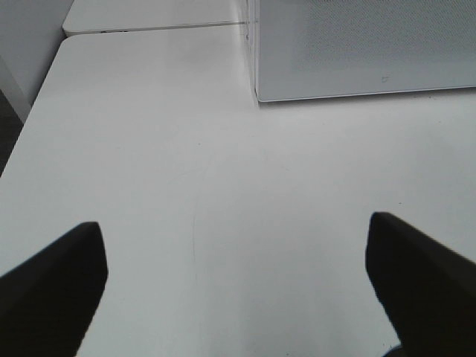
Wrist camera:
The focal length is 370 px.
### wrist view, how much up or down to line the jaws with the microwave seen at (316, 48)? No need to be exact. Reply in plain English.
To bring the jaws onto the microwave vertically in the wrist view, the gripper should travel 4 cm up.

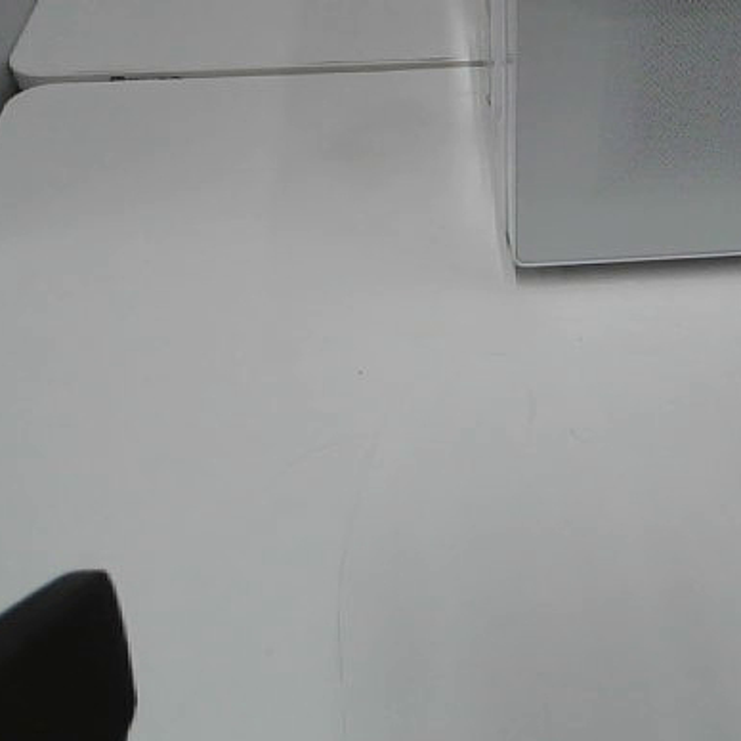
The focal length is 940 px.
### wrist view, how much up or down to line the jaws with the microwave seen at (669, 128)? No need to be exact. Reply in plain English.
To bring the jaws onto the microwave vertically in the wrist view, the gripper should travel 4 cm up.

